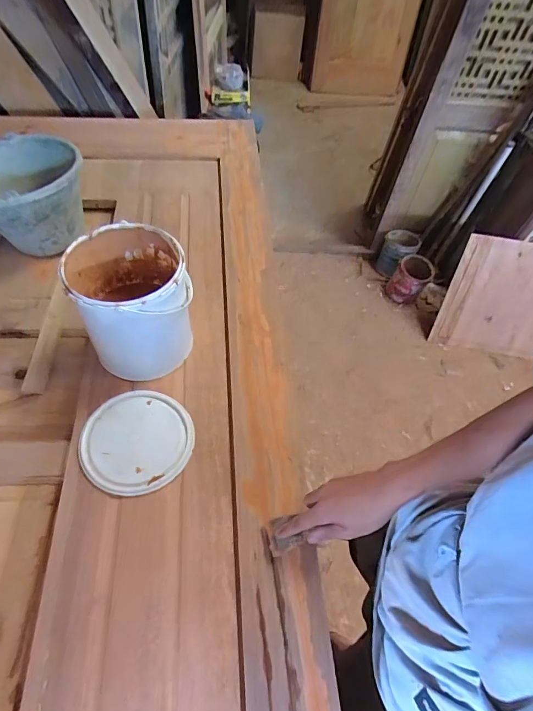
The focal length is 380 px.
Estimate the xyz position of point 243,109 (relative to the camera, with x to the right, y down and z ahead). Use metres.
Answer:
(-0.094, -0.907, 1.555)

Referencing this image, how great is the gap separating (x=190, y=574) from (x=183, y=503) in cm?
9.7

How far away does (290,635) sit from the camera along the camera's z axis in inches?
17.41

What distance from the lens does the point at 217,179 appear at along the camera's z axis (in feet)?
3.642

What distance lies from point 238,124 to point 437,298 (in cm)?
158.3

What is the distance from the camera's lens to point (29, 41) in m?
1.453

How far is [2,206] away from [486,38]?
6.502ft

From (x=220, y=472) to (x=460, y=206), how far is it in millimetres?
2178

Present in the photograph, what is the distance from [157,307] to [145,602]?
0.396 metres

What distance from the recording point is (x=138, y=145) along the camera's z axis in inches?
47.25

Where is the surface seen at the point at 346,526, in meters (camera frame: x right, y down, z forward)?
(0.097, 0.211, 0.451)

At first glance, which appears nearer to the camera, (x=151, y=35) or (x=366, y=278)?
(x=151, y=35)

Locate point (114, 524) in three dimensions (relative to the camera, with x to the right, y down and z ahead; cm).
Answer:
(-21.6, 24.2, 50.6)

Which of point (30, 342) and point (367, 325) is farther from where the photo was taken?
point (367, 325)

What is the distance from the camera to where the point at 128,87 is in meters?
1.536

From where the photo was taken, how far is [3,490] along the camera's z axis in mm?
560

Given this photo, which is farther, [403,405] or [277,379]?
[403,405]

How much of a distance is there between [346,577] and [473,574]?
111.4cm

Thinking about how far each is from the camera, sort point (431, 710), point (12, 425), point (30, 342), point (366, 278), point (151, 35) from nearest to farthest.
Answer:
1. point (431, 710)
2. point (12, 425)
3. point (30, 342)
4. point (151, 35)
5. point (366, 278)

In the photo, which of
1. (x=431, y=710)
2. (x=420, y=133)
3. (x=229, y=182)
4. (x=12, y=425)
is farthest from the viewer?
(x=420, y=133)

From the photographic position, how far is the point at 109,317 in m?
0.530

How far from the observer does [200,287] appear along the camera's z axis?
0.775m

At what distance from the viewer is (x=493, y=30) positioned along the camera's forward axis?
1.745 m
